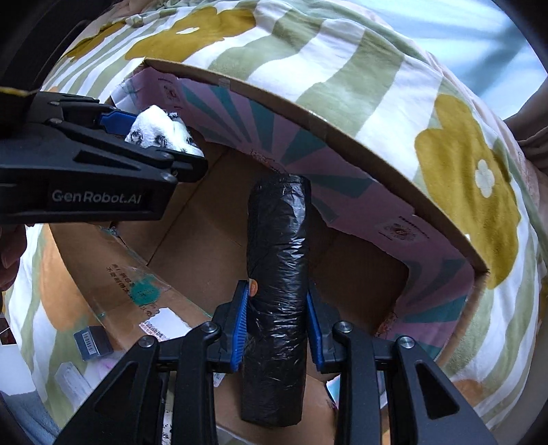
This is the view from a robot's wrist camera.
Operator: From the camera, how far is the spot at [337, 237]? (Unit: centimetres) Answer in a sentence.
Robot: The spot at [337, 237] has a depth from the camera of 17.9 cm.
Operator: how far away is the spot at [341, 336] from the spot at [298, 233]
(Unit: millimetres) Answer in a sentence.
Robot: The spot at [298, 233] and the spot at [341, 336] sit about 54 mm from each other.
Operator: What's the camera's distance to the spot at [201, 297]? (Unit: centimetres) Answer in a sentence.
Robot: The range from the camera to the spot at [201, 297] is 17.8 cm.
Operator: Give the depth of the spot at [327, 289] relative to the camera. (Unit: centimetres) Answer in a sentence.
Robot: The spot at [327, 289] lies at roughly 17.2 cm from the camera.
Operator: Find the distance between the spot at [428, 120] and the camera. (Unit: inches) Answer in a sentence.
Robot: The camera is separated from the spot at [428, 120] by 7.2 in.
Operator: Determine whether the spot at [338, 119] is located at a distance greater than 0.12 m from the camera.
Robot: Yes.
